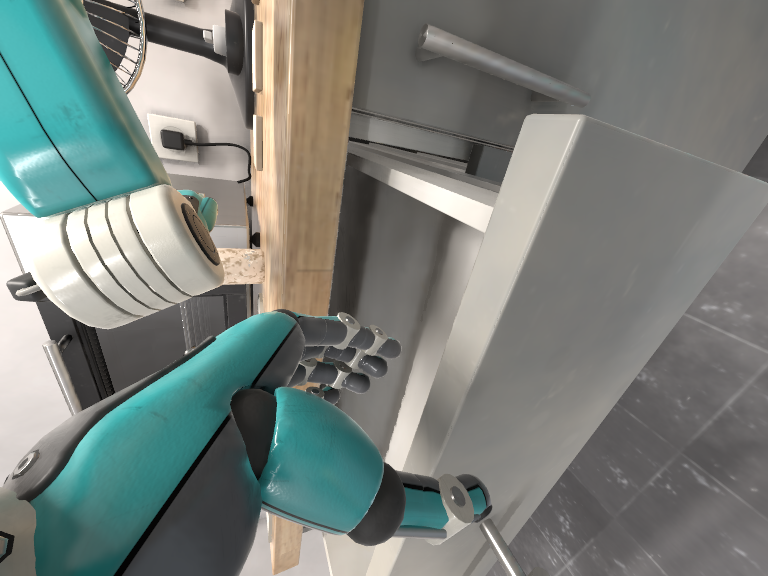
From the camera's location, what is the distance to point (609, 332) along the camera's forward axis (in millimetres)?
129

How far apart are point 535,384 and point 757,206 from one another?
0.405ft

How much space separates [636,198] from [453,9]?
0.222 m

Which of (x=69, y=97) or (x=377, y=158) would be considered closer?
(x=69, y=97)

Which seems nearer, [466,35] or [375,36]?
[375,36]

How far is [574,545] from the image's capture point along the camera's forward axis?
0.946 meters

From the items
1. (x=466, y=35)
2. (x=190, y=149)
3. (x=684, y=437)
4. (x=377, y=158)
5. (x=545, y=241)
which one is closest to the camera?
(x=545, y=241)

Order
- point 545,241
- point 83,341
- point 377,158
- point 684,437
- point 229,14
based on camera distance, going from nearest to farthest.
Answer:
point 545,241
point 377,158
point 229,14
point 83,341
point 684,437

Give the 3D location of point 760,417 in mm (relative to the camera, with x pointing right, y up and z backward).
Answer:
(764, -263, -595)

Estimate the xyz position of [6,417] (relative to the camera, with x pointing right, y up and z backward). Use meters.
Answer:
(-0.999, -0.343, -0.776)

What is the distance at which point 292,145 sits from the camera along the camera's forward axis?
184 millimetres

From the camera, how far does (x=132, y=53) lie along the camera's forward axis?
1.830 ft

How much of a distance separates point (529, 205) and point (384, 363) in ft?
0.282

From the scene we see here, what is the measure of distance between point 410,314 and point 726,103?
52.1 cm

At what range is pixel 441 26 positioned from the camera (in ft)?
0.722

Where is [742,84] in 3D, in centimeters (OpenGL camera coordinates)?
(48.1, 27.3, -39.3)

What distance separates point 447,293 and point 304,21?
0.723ft

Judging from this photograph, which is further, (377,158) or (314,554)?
(314,554)

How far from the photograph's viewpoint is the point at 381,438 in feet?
1.423

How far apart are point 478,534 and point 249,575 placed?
1655mm

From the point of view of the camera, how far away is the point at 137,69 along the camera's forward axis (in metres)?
0.399

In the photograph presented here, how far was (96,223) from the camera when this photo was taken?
0.413 feet

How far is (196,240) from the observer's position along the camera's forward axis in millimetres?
144
